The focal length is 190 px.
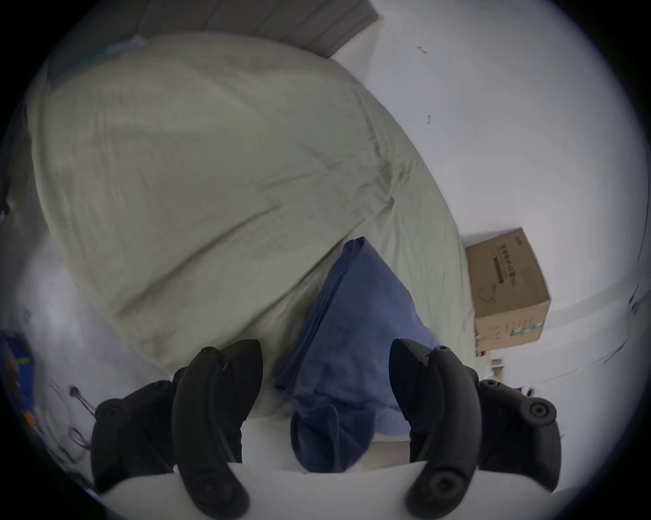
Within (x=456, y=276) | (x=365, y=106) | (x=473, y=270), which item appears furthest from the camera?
(x=473, y=270)

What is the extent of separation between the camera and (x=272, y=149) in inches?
6.17

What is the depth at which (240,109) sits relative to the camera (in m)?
0.142

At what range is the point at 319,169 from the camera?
19.4cm

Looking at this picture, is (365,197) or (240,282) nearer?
(240,282)

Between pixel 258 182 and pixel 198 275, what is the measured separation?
0.084 m

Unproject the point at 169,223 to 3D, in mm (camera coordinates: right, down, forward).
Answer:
(-90, -22, 86)

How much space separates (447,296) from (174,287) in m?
0.523

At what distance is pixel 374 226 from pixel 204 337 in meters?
0.215

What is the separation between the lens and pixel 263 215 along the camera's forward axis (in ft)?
0.436

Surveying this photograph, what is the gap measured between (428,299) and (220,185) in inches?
13.66

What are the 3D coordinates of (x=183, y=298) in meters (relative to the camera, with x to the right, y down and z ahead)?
(-0.076, 0.020, 0.084)

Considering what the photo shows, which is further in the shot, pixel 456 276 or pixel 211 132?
pixel 456 276

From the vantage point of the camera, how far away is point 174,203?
90 millimetres

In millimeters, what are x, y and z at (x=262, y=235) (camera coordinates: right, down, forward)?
(-44, -17, 128)

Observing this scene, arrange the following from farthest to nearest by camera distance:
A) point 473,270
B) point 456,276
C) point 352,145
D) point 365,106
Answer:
point 473,270 > point 456,276 > point 365,106 > point 352,145

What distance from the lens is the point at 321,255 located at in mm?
160

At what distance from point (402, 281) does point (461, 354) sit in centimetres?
47.4

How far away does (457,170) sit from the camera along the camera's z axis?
87.3cm

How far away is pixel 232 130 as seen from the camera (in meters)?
0.132

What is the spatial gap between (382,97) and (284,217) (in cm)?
107.4

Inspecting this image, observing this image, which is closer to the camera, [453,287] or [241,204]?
[241,204]

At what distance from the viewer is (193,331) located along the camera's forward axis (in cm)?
8.3
